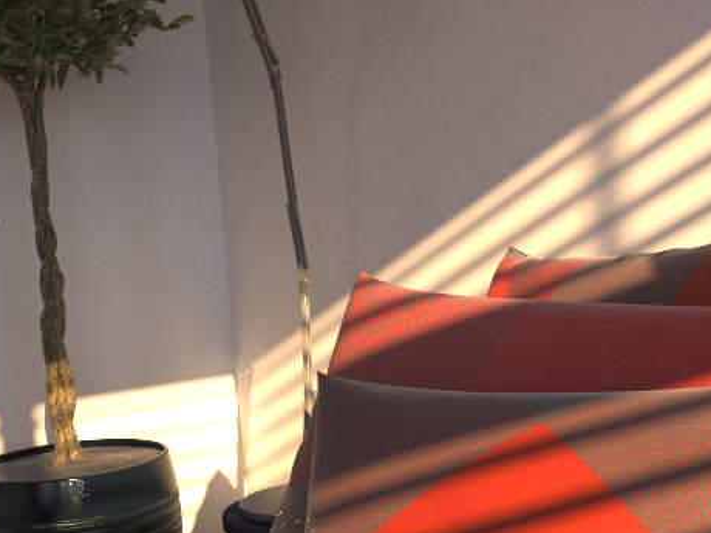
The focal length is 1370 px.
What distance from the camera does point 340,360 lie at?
70.5 inches

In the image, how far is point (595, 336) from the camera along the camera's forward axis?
1527 millimetres

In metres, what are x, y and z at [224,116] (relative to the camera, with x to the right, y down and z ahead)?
(-0.32, -0.37, 3.45)

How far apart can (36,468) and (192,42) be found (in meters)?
1.15

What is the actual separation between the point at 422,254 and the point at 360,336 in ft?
3.10

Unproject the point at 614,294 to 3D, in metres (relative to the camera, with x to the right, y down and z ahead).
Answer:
(0.34, 0.04, 1.77)

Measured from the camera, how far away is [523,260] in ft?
6.98

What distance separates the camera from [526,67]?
93.2 inches

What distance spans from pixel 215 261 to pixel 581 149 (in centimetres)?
147

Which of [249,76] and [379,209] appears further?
[249,76]

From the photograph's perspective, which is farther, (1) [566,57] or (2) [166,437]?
(2) [166,437]

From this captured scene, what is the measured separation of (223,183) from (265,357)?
46cm

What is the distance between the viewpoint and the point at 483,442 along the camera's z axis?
4.44 feet

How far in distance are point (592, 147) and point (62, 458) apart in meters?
1.37

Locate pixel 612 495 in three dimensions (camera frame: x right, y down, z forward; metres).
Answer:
(0.24, 0.21, 1.24)

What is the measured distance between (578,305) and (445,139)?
1.05m

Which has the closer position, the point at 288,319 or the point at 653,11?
the point at 653,11

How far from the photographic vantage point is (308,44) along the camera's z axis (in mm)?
3038

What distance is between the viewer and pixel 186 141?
347cm

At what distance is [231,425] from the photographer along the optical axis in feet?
11.6

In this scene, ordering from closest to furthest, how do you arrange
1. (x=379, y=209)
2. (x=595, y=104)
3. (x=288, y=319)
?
(x=595, y=104)
(x=379, y=209)
(x=288, y=319)

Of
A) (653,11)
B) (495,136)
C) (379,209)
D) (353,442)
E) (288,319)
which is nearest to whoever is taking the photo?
(353,442)

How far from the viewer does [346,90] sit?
2913 millimetres
